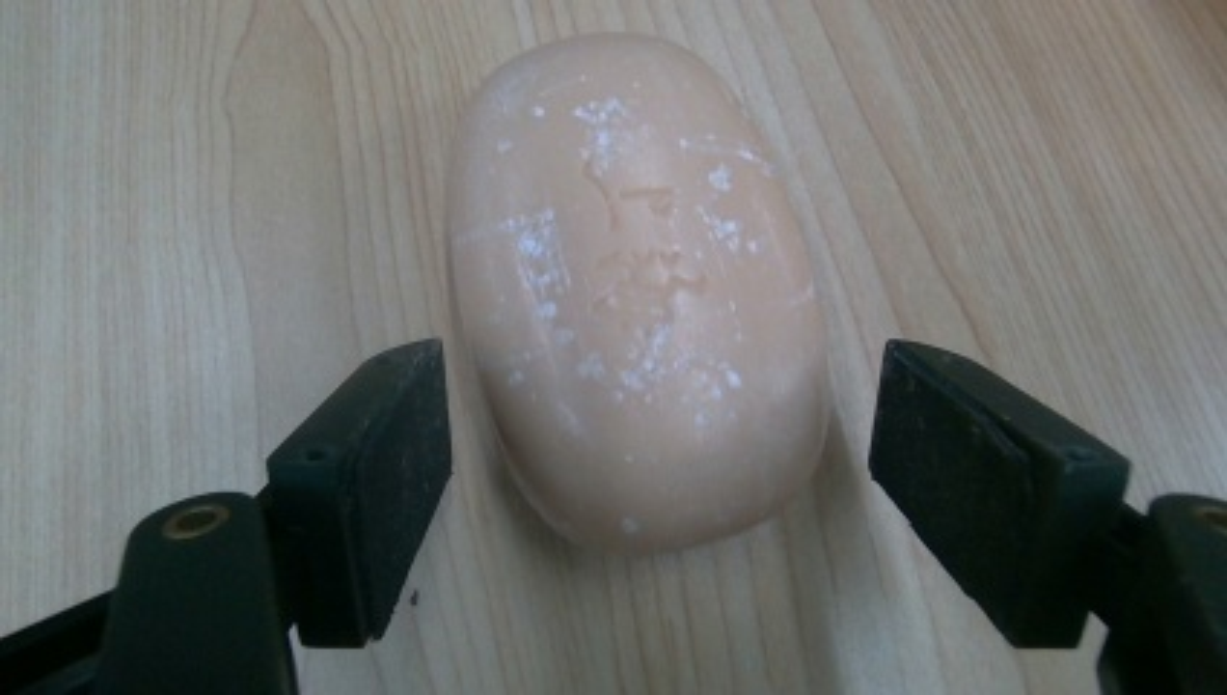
The peach-coloured soap bar width?
(A) 1.8 inches (B) 1.2 inches (C) 2.8 inches
Answer: (A)
Estimate the physical length of the peach-coloured soap bar from the picture.
(A) 1.3 inches (B) 2.0 inches (C) 3.0 inches (D) 4.7 inches
Answer: (C)
What distance separates the peach-coloured soap bar from the camera?
(A) 3.7 inches (B) 2.2 inches
Answer: (A)
